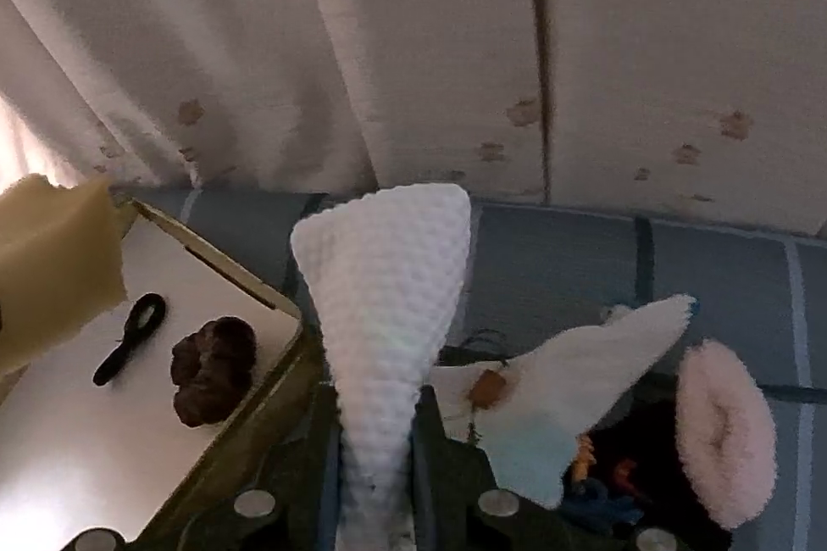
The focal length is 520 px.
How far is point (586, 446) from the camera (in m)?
0.207
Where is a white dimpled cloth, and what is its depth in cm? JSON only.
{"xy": [384, 259], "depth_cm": 11.7}
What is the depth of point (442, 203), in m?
0.122
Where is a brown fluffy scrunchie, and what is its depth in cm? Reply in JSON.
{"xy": [209, 363], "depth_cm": 25.9}
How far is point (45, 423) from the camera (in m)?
0.294
